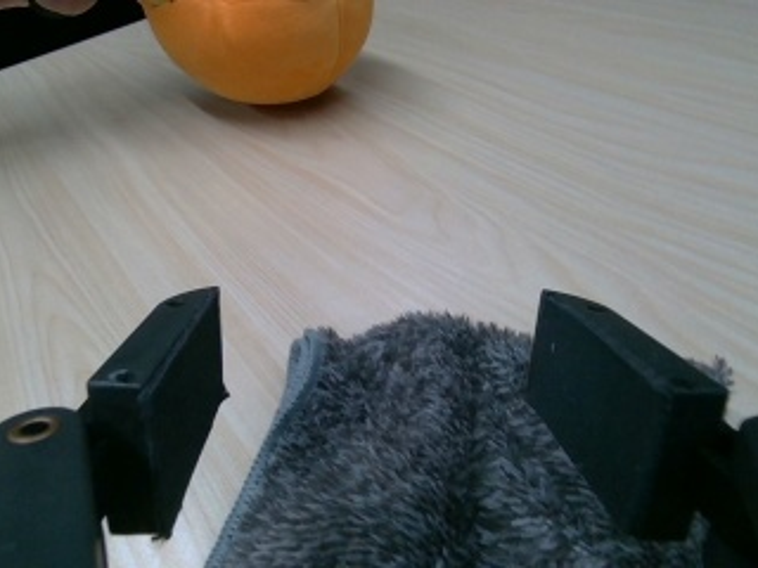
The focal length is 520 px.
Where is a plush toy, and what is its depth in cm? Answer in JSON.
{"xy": [264, 43], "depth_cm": 29.2}
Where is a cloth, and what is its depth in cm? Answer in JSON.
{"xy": [418, 486], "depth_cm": 11.7}
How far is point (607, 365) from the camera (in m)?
0.08
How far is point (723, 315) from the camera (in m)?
0.18
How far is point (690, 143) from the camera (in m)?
0.26
